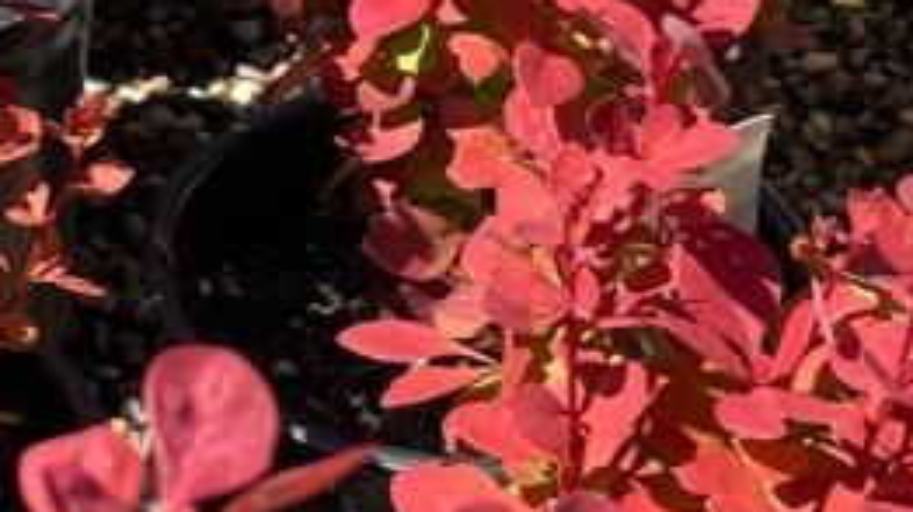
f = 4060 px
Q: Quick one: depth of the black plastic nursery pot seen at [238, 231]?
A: Approximately 4.1 ft.
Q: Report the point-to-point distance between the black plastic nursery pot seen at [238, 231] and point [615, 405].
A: It comes to 1.1 ft.
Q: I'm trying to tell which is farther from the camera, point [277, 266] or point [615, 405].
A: That would be point [277, 266].
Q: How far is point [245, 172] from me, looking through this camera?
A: 4.1 ft.
